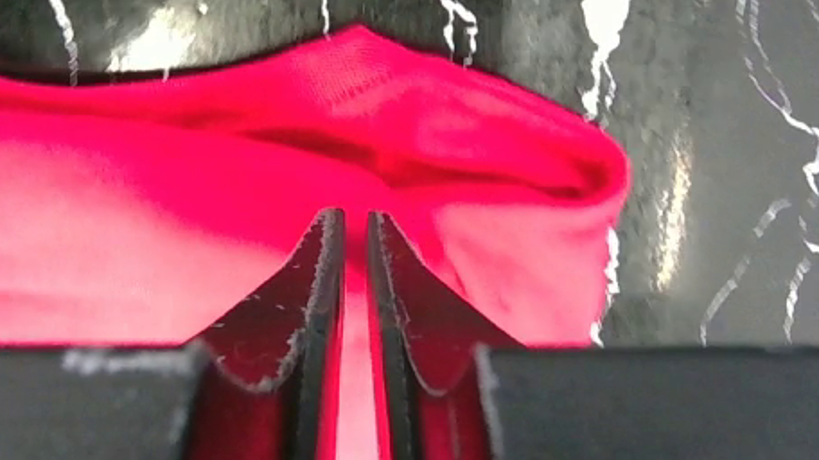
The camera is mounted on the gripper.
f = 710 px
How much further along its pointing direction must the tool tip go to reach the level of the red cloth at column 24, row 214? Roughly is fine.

18 mm

